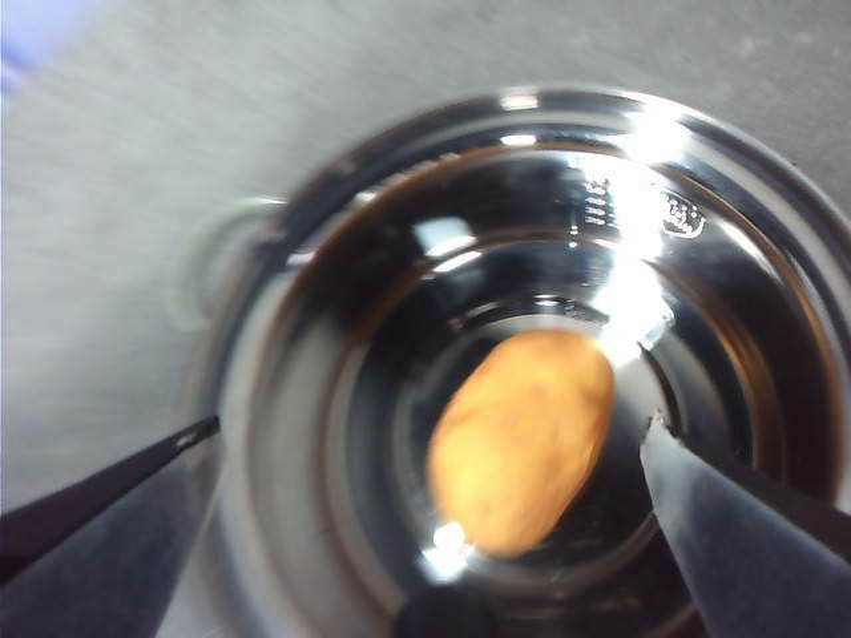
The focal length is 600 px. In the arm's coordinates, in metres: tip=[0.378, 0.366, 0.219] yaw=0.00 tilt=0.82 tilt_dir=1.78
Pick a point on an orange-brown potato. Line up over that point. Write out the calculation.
Orange-brown potato: pixel (521, 440)
Going straight down, the gripper lands at: (488, 494)
Gap right in the image ≈ 0.013 m
Gap up in the image ≈ 0.017 m
Image right, in the arm's axes = (cos(yaw), sin(yaw)) = (cos(0.00), sin(0.00)) = (1.000, 0.000)
Image up, in the arm's axes = (-sin(yaw), cos(yaw)) = (0.000, 1.000)
Move = gap right × image right + gap up × image up = 0.013 × (1.000, 0.000) + 0.017 × (0.000, 1.000) = (0.013, 0.017) m
Goal = tip + move = (0.378, 0.366) + (0.013, 0.017) = (0.391, 0.383) m
Length of the move = √(0.013² + 0.017²) = 0.021 m
Already lined up (within 0.02 m)? 0.021 ≥ 0.02, so no
